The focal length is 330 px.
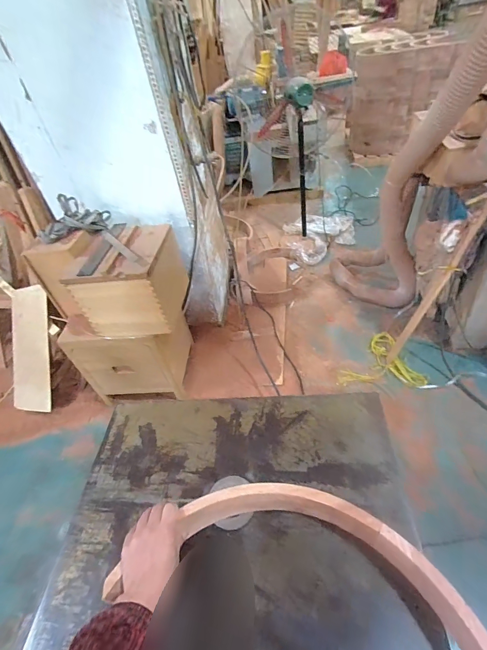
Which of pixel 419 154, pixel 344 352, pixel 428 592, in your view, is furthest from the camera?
pixel 344 352

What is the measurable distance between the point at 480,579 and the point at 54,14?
2.651 m

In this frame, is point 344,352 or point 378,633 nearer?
point 378,633

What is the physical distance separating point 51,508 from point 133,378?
0.735 meters

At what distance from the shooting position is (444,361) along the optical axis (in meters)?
1.678

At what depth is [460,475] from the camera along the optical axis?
56.72 inches

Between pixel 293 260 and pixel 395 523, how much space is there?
7.035ft

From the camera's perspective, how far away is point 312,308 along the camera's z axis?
2.196 metres

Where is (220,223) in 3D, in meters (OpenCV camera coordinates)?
(-0.149, -0.642, 2.070)

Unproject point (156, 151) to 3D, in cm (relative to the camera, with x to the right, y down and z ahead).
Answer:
(-39.1, -77.9, 147.2)

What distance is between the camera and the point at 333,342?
80.02 inches

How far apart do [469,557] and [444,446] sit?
421mm

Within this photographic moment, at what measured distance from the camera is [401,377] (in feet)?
5.440

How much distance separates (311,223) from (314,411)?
2.229 m

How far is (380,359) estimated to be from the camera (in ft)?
5.726

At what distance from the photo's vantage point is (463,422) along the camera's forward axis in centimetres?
154.2

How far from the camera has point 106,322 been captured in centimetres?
141.1

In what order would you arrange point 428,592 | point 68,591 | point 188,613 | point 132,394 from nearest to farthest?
1. point 428,592
2. point 188,613
3. point 68,591
4. point 132,394

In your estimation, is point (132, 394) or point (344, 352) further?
point (344, 352)

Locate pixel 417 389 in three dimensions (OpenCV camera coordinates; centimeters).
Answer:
(87.6, 32.4, 165.0)

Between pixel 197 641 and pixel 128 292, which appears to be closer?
pixel 197 641

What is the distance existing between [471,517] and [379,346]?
0.840 meters

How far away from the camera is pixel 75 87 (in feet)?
4.402
